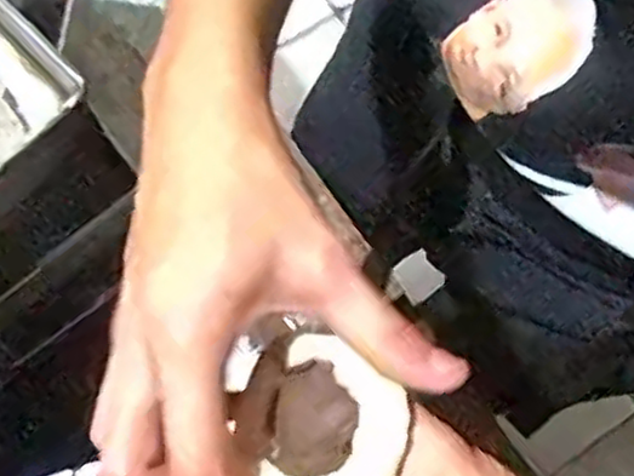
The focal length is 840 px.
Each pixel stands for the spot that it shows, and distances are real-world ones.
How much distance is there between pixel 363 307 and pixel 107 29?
540 millimetres

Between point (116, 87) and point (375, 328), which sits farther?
point (116, 87)

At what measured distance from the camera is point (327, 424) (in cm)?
30.1

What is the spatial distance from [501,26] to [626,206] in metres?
0.102

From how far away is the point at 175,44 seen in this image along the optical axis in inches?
13.13

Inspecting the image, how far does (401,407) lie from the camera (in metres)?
0.301

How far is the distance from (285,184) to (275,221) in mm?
14

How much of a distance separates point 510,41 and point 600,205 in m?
0.091

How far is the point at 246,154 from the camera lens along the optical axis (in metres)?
0.305

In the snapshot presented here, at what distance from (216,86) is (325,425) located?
0.132m

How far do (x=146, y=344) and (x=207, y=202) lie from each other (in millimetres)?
54

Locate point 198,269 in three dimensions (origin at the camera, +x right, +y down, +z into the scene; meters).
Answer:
(-0.040, 0.011, 0.286)

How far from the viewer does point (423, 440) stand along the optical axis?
11.80 inches

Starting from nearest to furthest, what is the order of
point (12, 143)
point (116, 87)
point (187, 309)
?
point (187, 309), point (12, 143), point (116, 87)

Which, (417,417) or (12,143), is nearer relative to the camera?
(417,417)

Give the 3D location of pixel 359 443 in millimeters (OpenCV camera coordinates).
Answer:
(15, 73, 299)

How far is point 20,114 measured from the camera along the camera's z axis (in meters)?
0.478

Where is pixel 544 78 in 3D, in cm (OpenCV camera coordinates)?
(8.8, -6.2, 32.7)

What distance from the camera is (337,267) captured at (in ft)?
0.979

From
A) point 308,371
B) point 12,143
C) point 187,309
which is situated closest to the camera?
point 187,309

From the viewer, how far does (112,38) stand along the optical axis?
745mm

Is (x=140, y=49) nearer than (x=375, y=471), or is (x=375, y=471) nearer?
(x=375, y=471)

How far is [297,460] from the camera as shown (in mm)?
297
